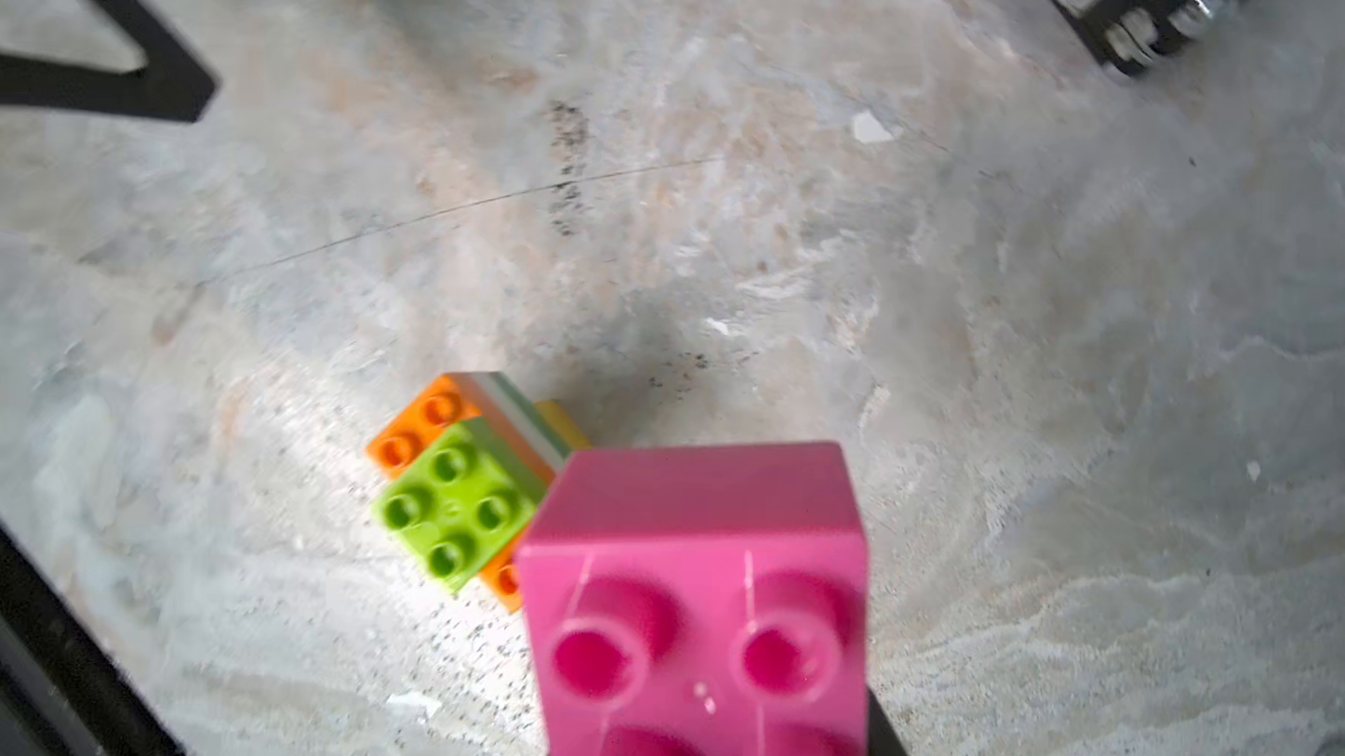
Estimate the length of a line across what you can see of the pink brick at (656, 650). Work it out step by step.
Actual span ≈ 3.1 cm
Edges: (532, 651), (866, 650)
Span in the image = √((866 - 532)² + (651 - 650)²) = 334 px
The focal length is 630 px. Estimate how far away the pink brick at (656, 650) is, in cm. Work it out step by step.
Distance from the camera = focal length × actual span / span in the image = 630 × 3.1 / 334 = 5.8 cm
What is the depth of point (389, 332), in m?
0.275
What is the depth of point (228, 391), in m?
0.268
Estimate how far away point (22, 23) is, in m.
0.261
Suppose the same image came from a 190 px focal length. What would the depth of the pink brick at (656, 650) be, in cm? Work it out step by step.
Distance from the camera = focal length × actual span / span in the image = 190 × 3.1 / 334 = 1.8 cm
